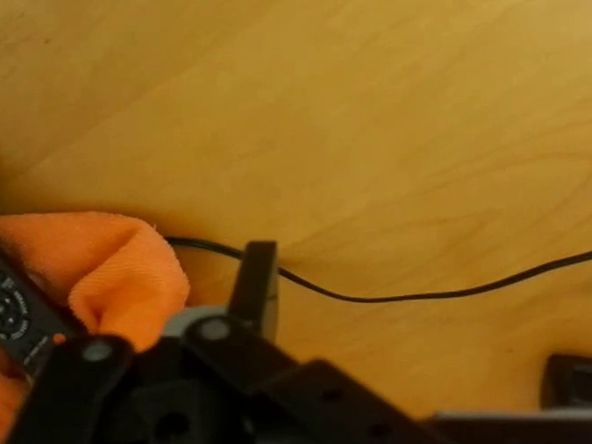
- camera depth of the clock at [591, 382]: 376 millimetres
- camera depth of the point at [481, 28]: 326 millimetres
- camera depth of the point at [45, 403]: 99 millimetres
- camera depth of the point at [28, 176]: 417 millimetres
